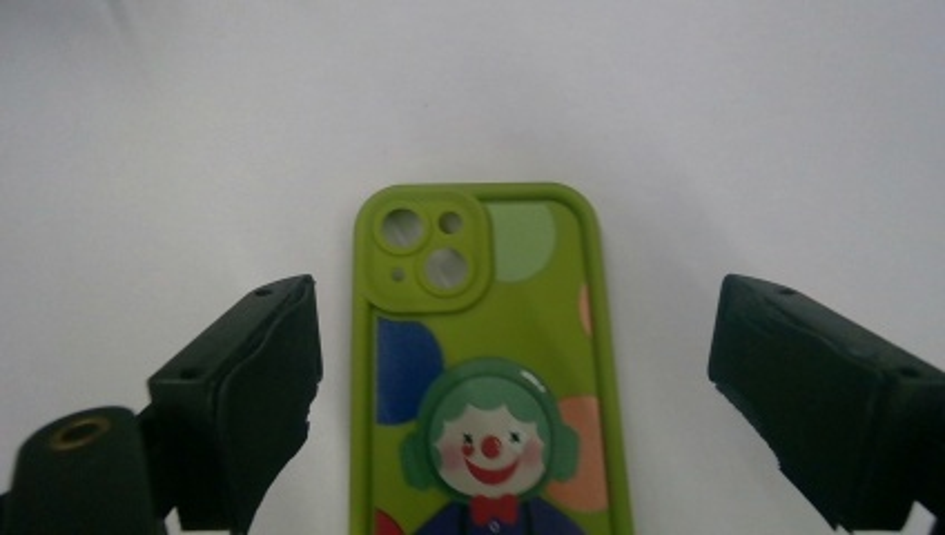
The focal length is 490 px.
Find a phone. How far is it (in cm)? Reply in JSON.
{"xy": [486, 442], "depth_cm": 13.4}
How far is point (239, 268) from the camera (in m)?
0.156
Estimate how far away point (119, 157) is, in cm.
16.4
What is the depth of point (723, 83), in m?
0.184
